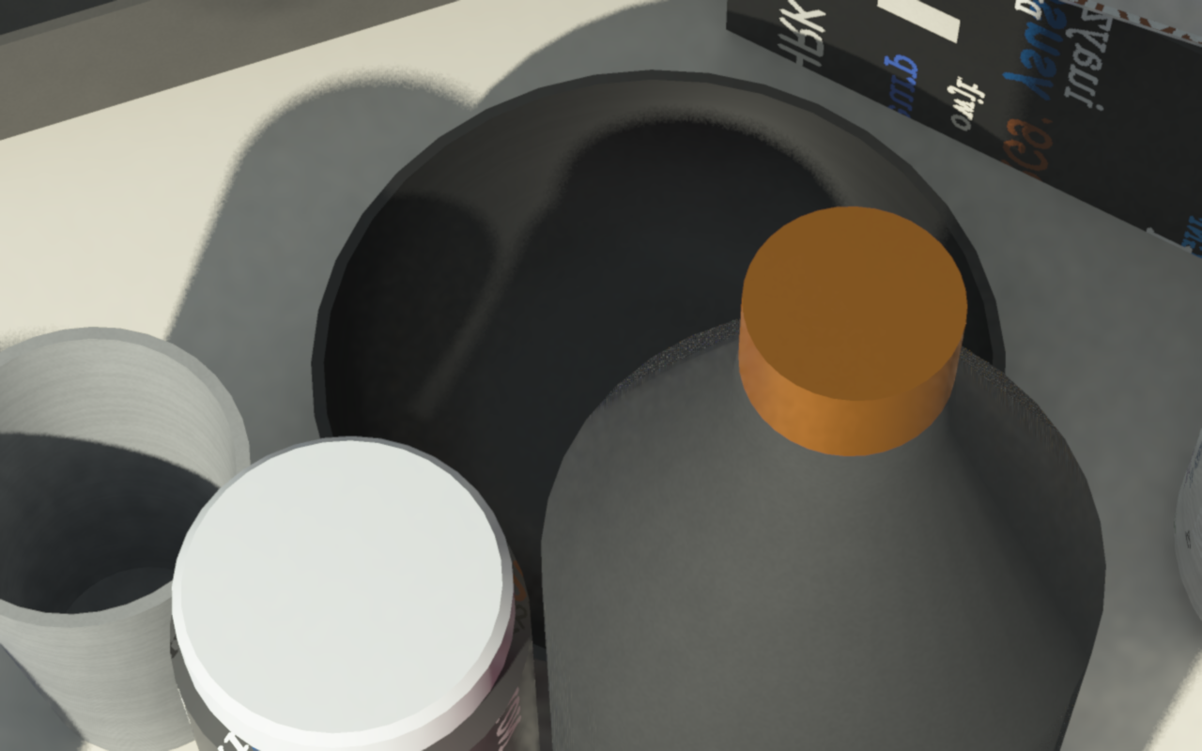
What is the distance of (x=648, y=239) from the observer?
0.768m

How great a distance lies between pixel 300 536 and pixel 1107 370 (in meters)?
0.253

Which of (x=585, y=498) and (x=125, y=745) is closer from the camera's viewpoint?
(x=585, y=498)

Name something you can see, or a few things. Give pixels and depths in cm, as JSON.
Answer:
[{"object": "jar", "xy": [352, 609], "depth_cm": 57.7}]

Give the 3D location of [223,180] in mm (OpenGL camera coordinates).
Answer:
(-97, 50, -786)

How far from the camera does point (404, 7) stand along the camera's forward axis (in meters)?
0.806

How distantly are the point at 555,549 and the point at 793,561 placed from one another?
0.179ft

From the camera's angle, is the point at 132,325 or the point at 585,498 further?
the point at 132,325

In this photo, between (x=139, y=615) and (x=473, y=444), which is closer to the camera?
(x=139, y=615)

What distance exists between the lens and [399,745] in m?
0.571

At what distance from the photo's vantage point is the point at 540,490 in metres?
0.738

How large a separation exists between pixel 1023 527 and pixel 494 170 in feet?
1.082

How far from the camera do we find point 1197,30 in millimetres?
704

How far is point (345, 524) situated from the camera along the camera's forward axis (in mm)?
586

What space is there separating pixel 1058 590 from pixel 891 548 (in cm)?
4.1

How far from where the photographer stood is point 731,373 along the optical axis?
43.1 cm

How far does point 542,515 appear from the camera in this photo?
73.5 centimetres

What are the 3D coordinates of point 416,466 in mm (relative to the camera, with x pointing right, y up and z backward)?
(-36, -18, -592)
